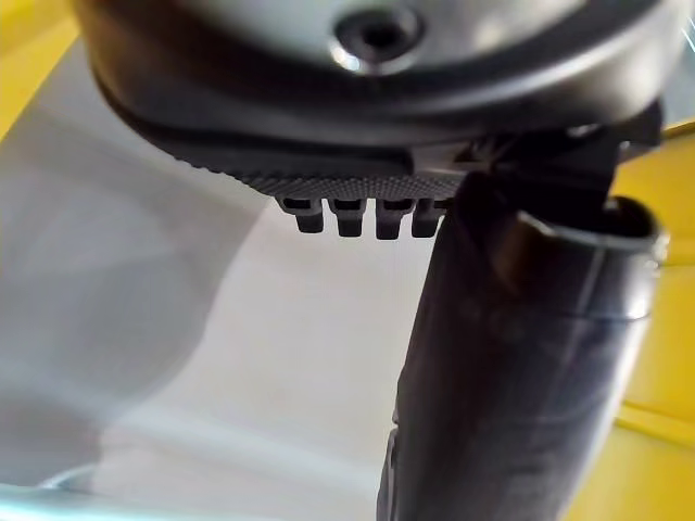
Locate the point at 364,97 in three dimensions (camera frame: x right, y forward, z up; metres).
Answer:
(0.000, 0.044, 0.024)

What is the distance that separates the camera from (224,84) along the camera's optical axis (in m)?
0.04

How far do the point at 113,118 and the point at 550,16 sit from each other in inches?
18.26

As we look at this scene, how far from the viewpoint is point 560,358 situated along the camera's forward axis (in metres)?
0.05

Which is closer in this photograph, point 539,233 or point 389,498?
point 539,233

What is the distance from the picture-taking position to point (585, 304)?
0.150 feet

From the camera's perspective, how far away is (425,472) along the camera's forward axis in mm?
66

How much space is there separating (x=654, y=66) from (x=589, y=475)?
1.053 feet

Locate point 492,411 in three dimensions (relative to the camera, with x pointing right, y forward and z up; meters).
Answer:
(0.021, 0.053, -0.022)

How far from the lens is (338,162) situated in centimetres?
5.9

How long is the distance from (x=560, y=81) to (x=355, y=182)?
0.04 metres

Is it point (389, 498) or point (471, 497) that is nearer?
point (471, 497)

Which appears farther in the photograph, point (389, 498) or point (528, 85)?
point (389, 498)

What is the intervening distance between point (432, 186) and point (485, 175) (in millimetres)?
16

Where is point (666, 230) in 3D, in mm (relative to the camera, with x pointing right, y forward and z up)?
(274, 292, 44)

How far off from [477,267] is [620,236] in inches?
0.75

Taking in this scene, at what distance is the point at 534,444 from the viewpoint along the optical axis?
0.170 ft

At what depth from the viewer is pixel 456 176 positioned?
60mm

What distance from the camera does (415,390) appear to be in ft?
0.21

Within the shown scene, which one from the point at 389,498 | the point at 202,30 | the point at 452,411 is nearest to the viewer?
the point at 202,30

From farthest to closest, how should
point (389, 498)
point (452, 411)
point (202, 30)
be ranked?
1. point (389, 498)
2. point (452, 411)
3. point (202, 30)

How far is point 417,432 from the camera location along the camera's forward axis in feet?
0.22

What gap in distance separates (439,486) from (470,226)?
0.05m
